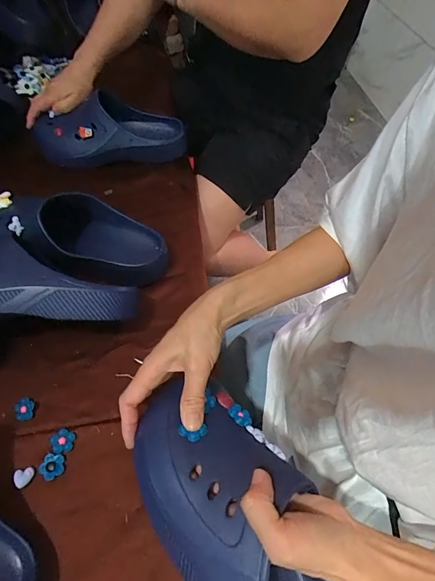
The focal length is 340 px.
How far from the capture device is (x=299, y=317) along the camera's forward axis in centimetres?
60.7

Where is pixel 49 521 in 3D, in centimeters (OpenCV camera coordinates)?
(-17.2, 23.6, 35.0)

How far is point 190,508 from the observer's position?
0.261 meters

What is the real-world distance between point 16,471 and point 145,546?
6.14 inches

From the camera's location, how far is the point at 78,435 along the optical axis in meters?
0.390

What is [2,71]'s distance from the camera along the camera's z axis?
2.653 feet

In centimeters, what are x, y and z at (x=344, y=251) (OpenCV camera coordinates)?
(14.5, -4.5, 39.2)

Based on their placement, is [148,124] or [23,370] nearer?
[23,370]

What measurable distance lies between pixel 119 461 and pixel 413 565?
279mm

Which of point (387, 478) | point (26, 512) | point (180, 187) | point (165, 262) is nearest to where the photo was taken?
point (387, 478)

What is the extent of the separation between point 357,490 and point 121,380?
0.290 meters

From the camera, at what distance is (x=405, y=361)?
0.282m

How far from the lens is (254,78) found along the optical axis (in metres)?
0.749

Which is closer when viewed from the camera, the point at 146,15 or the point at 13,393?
the point at 13,393

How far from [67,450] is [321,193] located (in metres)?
1.597

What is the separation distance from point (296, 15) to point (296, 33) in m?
0.024

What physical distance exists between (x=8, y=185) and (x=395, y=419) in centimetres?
66.0

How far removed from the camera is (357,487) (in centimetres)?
35.8

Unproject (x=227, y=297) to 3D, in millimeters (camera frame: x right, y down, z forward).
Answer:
(10, 7, 342)

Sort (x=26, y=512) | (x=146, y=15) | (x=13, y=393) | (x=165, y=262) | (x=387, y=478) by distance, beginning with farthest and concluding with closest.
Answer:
(x=146, y=15)
(x=165, y=262)
(x=13, y=393)
(x=26, y=512)
(x=387, y=478)

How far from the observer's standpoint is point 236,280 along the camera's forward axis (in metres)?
0.350

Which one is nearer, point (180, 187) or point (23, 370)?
point (23, 370)

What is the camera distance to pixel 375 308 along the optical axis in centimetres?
28.6
